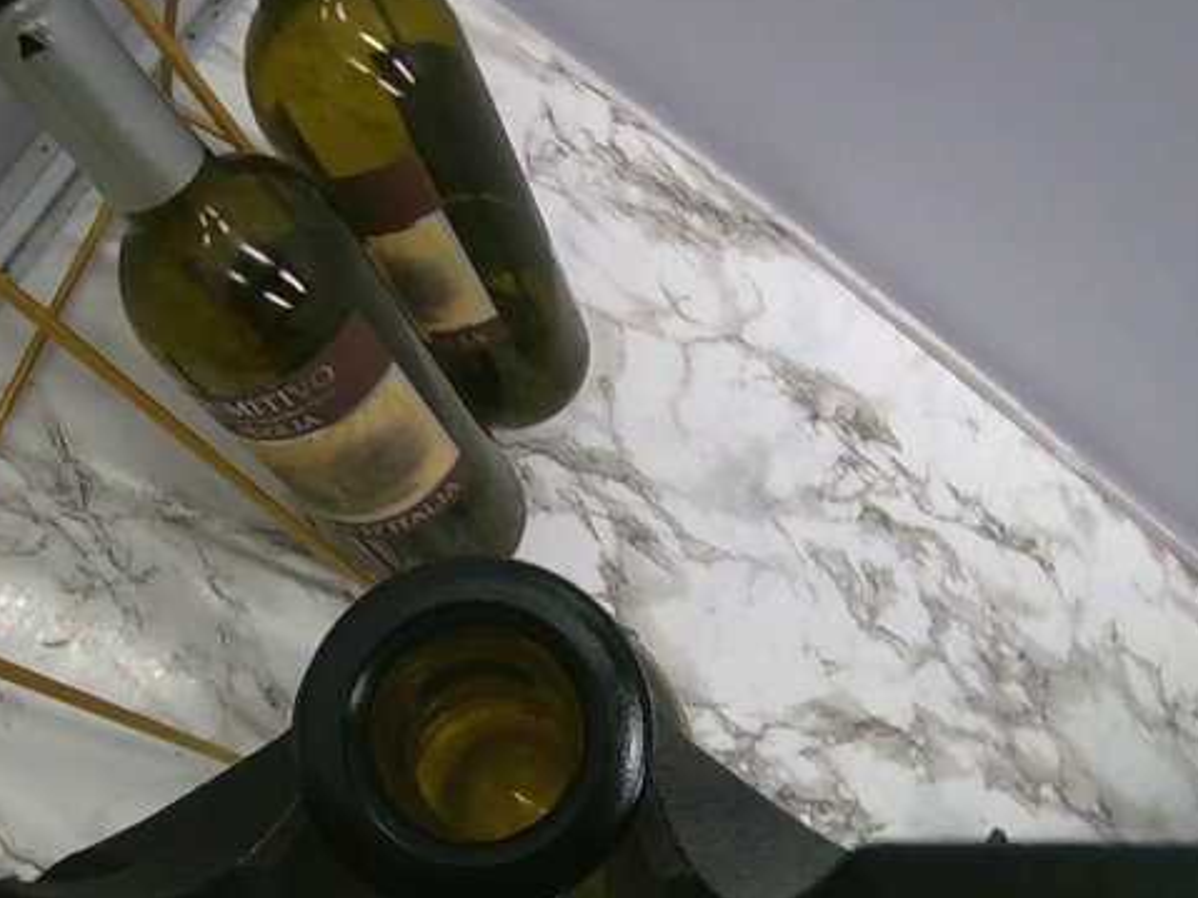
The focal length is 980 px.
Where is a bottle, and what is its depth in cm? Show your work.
Location: (253, 293)
Opposite edges: (125, 303), (306, 178)
Apparent span = √((306 - 125)² + (303 - 178)²) = 220 px
Physical span ≈ 6.2 cm
Distance = focal length × physical span / apparent span = 980 × 6.2 / 220 = 27.6 cm
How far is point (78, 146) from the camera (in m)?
0.234
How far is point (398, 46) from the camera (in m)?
0.298
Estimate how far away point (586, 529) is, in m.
0.503
